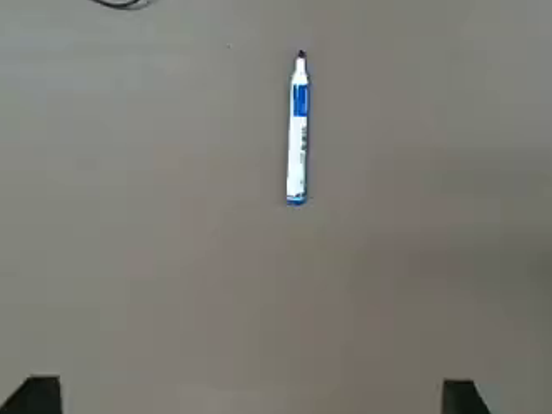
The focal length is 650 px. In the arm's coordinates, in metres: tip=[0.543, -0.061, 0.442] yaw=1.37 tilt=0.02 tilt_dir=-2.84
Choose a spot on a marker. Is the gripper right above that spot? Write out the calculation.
Marker: pixel (299, 79)
Spot straight below the gripper: (294, 184)
Error right in the picture: about 0.005 m
Error up in the picture: about 0.095 m
Picture right, in the arm's axes = (cos(yaw), sin(yaw)) = (cos(1.37), sin(1.37)) = (0.199, 0.980)
Picture up, in the arm's axes = (-sin(yaw), cos(yaw)) = (-0.980, 0.199)
Move = error right * picture right + error up * picture up = 0.005 * (0.199, 0.980) + 0.095 * (-0.980, 0.199) = (-0.092, 0.024) m
Target = tip + move = (0.543, -0.061) + (-0.092, 0.024) = (0.451, -0.037) m
Length of the move = sqrt((-0.092)^2 + 0.024^2) = 0.095 m
Lined up (within 0.02 m)? 0.095 >= 0.02, so no
